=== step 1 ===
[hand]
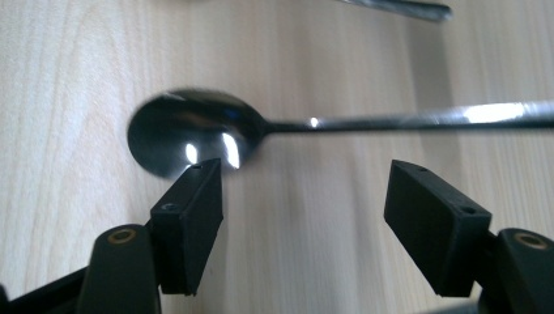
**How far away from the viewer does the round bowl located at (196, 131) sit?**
9.6 cm

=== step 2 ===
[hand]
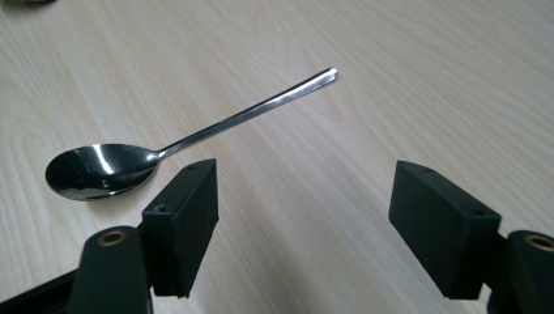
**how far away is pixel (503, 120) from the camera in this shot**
20.5 cm

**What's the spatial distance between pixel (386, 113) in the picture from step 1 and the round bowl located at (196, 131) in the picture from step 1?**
10.7 cm

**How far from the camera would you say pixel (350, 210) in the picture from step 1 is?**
14.2 cm

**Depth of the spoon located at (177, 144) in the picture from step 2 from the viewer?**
17.2 cm

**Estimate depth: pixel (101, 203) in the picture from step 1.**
10.7 cm

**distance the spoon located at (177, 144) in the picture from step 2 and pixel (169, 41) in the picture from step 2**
8.9 cm

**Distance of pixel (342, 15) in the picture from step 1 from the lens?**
15.5 cm

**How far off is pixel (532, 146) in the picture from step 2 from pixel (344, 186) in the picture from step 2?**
14.2 cm

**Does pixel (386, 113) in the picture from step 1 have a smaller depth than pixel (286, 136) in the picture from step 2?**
yes

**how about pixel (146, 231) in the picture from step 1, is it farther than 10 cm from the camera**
no

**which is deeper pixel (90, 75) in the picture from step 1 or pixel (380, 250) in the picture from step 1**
pixel (380, 250) in the picture from step 1

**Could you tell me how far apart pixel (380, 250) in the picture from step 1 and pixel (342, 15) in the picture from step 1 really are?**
12.7 cm

